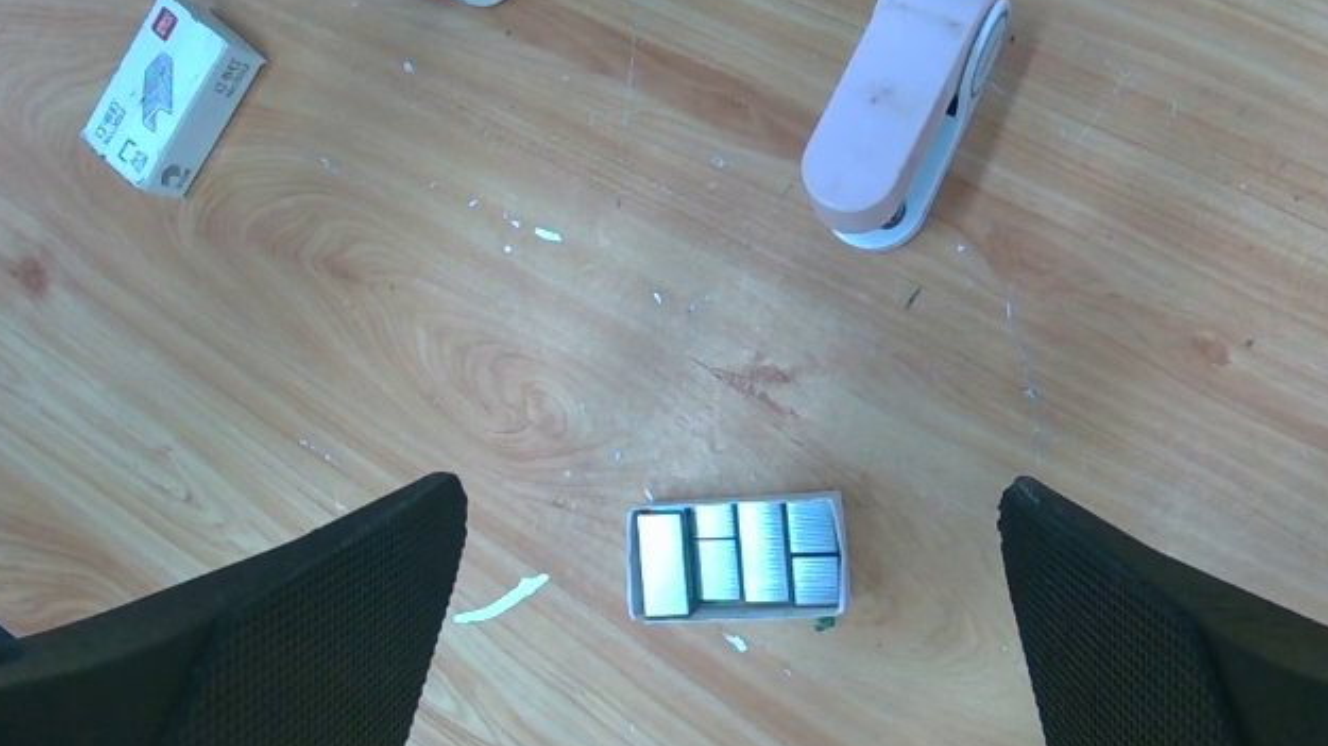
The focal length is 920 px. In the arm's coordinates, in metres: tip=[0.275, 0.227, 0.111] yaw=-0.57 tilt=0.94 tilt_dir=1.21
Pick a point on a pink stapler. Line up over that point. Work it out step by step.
Pink stapler: pixel (889, 134)
Spot straight below the gripper: (837, 464)
Gap right in the image ≈ 0.020 m
Gap up in the image ≈ 0.073 m
Image right, in the arm's axes = (cos(yaw), sin(yaw)) = (cos(-0.57), sin(-0.57)) = (0.842, -0.540)
Image up, in the arm's axes = (-sin(yaw), cos(yaw)) = (0.540, 0.842)
Move = gap right × image right + gap up × image up = 0.020 × (0.842, -0.540) + 0.073 × (0.540, 0.842) = (0.056, 0.051) m
Target = tip + move = (0.275, 0.227) + (0.056, 0.051) = (0.331, 0.278) m
Distance to move = √(0.056² + 0.051²) = 0.076 m
Already lined up (within 0.02 m)? 0.076 ≥ 0.02, so no
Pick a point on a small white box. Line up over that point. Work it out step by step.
Small white box: pixel (188, 71)
Spot straight below the gripper: (837, 464)
Gap right in the image ≈ -0.195 m
Gap up in the image ≈ 0.115 m
Image right, in the arm's axes = (cos(yaw), sin(yaw)) = (cos(-0.57), sin(-0.57)) = (0.842, -0.540)
Image up, in the arm's axes = (-sin(yaw), cos(yaw)) = (0.540, 0.842)
Move = gap right × image right + gap up × image up = -0.195 × (0.842, -0.540) + 0.115 × (0.540, 0.842) = (-0.102, 0.202) m
Target = tip + move = (0.275, 0.227) + (-0.102, 0.202) = (0.173, 0.429) m
Distance to move = √((-0.102)² + 0.202²) = 0.226 m
Already lined up (within 0.02 m)? 0.226 ≥ 0.02, so no
